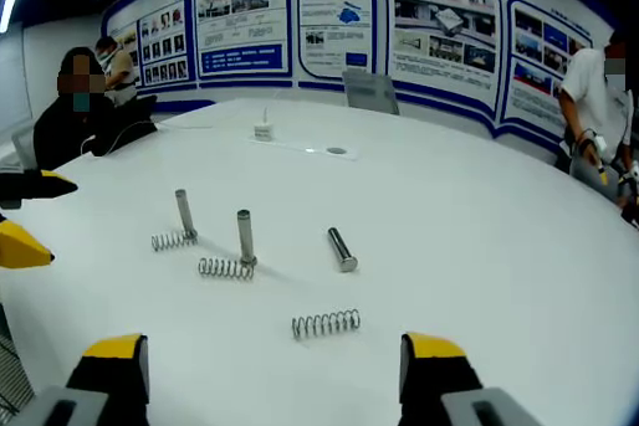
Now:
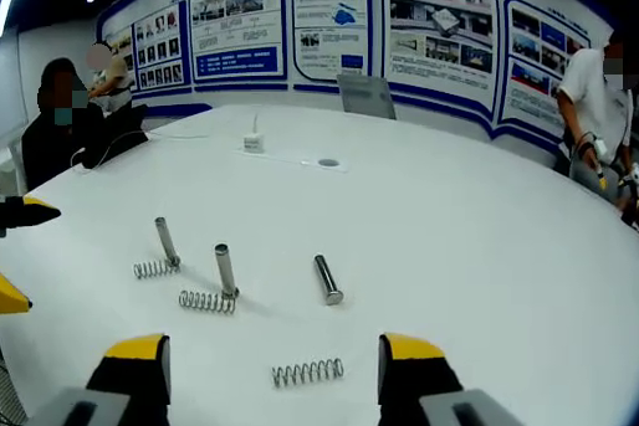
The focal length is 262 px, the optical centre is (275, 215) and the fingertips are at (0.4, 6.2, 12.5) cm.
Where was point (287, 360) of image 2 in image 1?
[307, 314]
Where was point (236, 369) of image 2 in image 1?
[256, 328]
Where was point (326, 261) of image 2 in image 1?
[339, 233]
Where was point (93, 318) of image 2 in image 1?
[108, 289]
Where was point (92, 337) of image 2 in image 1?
[107, 307]
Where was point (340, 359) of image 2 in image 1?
[357, 310]
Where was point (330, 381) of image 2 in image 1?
[347, 332]
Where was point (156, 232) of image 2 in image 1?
[175, 205]
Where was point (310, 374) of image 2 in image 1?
[329, 324]
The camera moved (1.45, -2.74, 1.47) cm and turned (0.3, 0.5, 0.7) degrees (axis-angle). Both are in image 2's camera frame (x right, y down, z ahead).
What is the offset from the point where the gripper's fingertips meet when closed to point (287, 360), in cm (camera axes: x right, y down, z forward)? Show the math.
Same point in image 1: (307, 314)
Lens distortion: too large to triangulate
Estimated depth ≈ 18.1 cm
Right of the camera ≈ 0.9 cm
Down from the camera ≈ 11.3 cm
From the fingertips = (right, down, depth) - fingertips = (0.9, 11.3, 18.1) - (0.4, 6.2, 12.5) = (0.5, 5.1, 5.6) cm
Between the fingers? no
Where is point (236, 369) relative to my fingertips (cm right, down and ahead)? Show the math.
Same point in image 1: (256, 328)
Lens distortion: too large to triangulate
Estimated depth ≈ 17.4 cm
Right of the camera ≈ -3.0 cm
Down from the camera ≈ 11.8 cm
From the fingertips = (right, down, depth) - fingertips = (-3.0, 11.8, 17.4) - (0.4, 6.2, 12.5) = (-3.4, 5.6, 4.9) cm
Between the fingers? no
